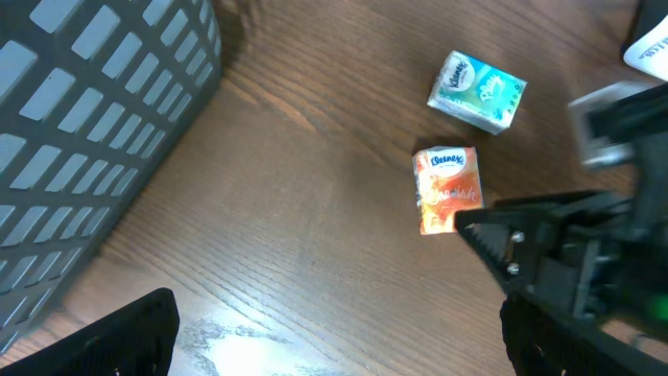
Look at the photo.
How far does the hand have to reach forward to get level with the teal pack at pixel (476, 93) (mm)? Return JSON. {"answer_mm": 242}
how far left-right is the orange pack at pixel (444, 165) relative to the hand
In mm, please. Return JSON. Positive means right. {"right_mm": 95}
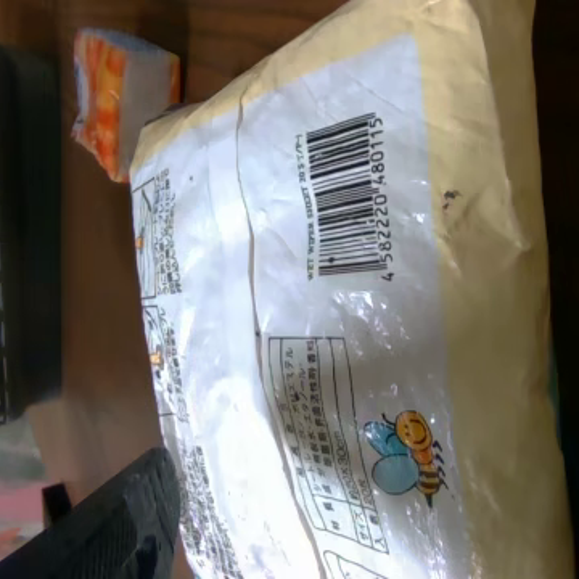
How far does the hand have to reach forward to get level with the barcode at pixel (344, 192) (mm)? Return JSON. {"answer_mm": 13}
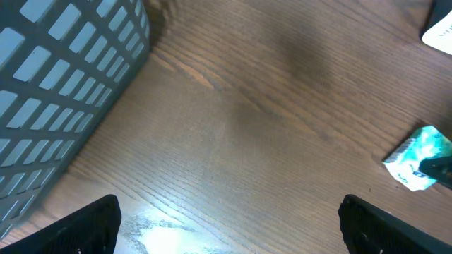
How far does the hand have to reach forward to get level with the teal pack at pixel (427, 144) (mm)? Return JSON. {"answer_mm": 184}
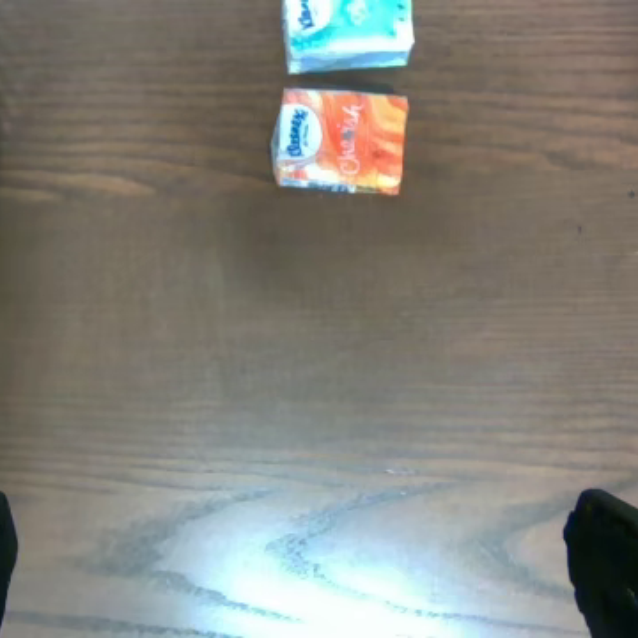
How far does the hand have to reach forward to get level with the orange pack at pixel (341, 130) (mm)? Return JSON. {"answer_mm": 272}
